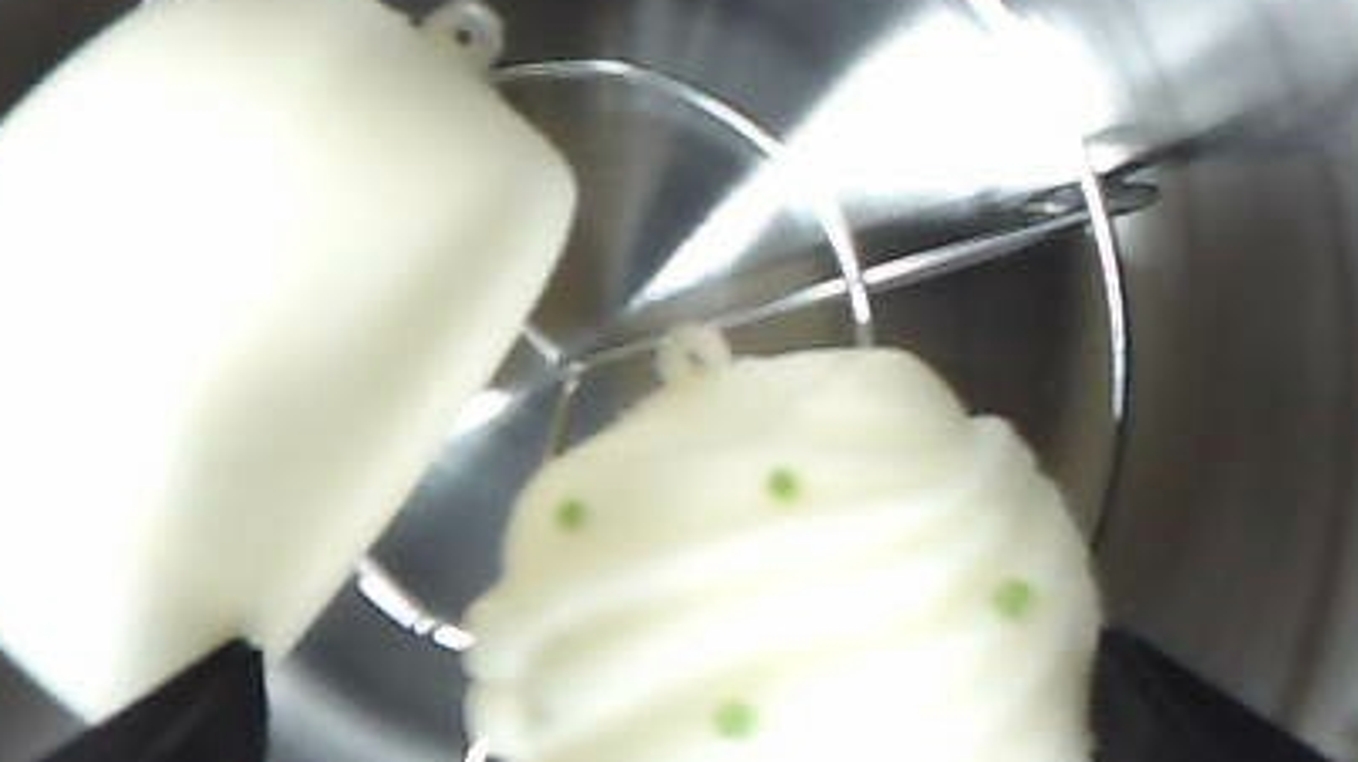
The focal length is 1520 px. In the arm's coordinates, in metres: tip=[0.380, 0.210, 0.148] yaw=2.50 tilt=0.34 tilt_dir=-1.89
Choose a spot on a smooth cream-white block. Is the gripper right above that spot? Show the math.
Smooth cream-white block: pixel (197, 338)
Going straight down, the gripper lands at: (689, 687)
Error right in the image ≈ -0.037 m
Error up in the image ≈ 0.028 m
Image right, in the arm's axes = (cos(yaw), sin(yaw)) = (cos(2.50), sin(2.50)) = (-0.801, 0.598)
Image up, in the arm's axes = (-sin(yaw), cos(yaw)) = (-0.598, -0.801)
Move = error right × image right + error up × image up = -0.037 × (-0.801, 0.598) + 0.028 × (-0.598, -0.801) = (0.013, -0.045) m
Goal = tip + move = (0.380, 0.210) + (0.013, -0.045) = (0.393, 0.165) m
Length of the move = √(0.013² + (-0.045)²) = 0.047 m
Lined up (within 0.02 m)? 0.047 ≥ 0.02, so no
